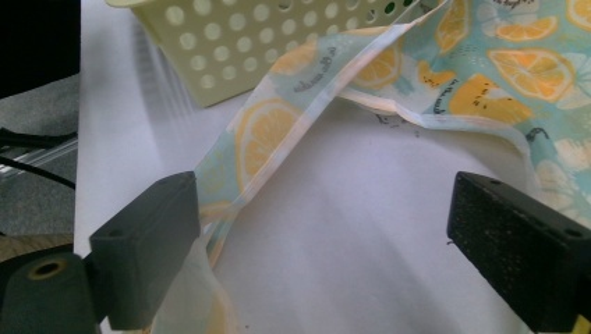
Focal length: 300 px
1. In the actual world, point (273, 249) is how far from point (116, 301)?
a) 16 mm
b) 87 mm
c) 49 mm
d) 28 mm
b) 87 mm
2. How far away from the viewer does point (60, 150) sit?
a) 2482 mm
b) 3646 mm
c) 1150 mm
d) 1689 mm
c) 1150 mm
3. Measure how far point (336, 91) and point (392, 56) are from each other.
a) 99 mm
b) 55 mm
b) 55 mm
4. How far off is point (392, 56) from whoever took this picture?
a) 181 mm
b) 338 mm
a) 181 mm
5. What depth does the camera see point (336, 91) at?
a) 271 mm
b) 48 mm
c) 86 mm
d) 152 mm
d) 152 mm
